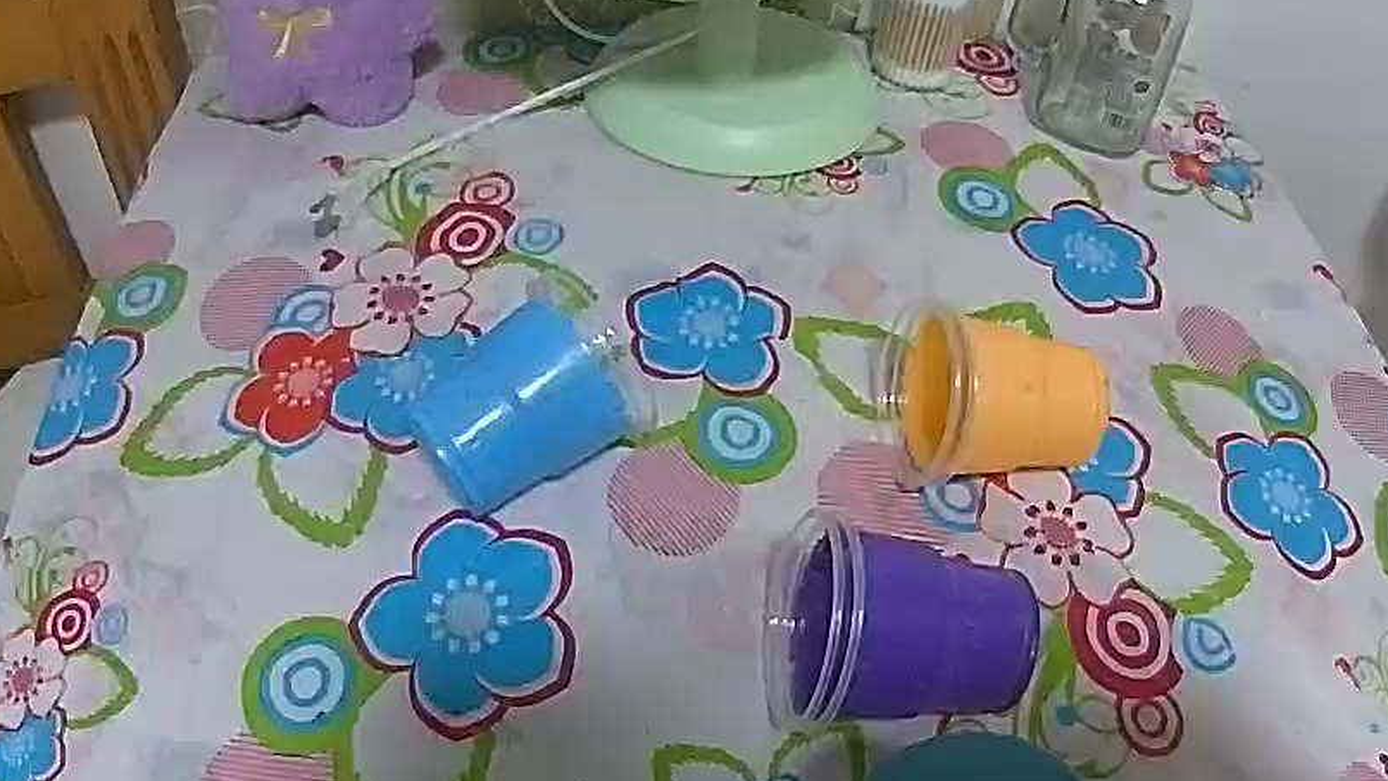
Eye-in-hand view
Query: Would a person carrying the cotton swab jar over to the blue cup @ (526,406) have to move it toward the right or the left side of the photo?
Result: Left.
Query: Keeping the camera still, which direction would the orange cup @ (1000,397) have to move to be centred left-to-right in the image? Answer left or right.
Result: Left.
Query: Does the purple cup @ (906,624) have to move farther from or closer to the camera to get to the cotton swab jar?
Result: Farther.
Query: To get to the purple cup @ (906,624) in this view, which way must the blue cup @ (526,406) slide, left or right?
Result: Right.
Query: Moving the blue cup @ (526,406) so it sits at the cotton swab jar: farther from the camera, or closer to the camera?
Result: Farther.
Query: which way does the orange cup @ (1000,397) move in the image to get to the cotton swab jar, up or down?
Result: Up.
